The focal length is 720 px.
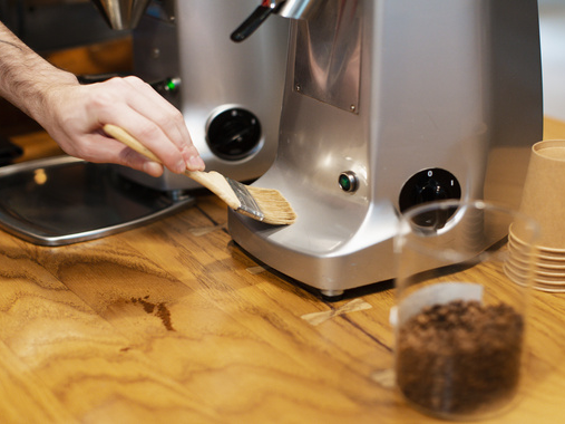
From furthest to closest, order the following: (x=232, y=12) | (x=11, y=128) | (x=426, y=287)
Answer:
(x=11, y=128) > (x=232, y=12) > (x=426, y=287)

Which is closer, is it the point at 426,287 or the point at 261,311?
the point at 426,287

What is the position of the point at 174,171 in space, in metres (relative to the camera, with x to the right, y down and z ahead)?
(-0.10, -0.04, 0.65)

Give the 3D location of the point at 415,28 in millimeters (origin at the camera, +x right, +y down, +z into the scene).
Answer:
(114, -158, 616)

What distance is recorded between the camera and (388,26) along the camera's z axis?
61cm

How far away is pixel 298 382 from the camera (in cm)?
55

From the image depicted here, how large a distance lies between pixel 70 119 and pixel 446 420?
0.42m

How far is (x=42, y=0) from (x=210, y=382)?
4.06 feet

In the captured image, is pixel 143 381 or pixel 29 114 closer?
pixel 143 381

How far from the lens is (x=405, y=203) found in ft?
2.20

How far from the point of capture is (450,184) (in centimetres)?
68

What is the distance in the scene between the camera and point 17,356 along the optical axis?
0.58 meters

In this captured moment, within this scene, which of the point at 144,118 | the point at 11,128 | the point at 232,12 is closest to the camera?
the point at 144,118

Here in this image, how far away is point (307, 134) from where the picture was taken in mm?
722

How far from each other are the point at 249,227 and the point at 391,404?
26 cm

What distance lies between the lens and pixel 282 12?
0.64 meters

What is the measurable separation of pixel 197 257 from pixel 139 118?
180 millimetres

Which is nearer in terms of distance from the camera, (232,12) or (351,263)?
(351,263)

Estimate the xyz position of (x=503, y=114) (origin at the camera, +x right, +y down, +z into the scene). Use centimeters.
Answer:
(21, -9, 68)

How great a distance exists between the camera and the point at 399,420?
0.50 metres

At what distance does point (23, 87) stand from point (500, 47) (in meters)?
0.47

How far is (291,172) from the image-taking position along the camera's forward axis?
747 mm

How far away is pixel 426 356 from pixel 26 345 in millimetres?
327
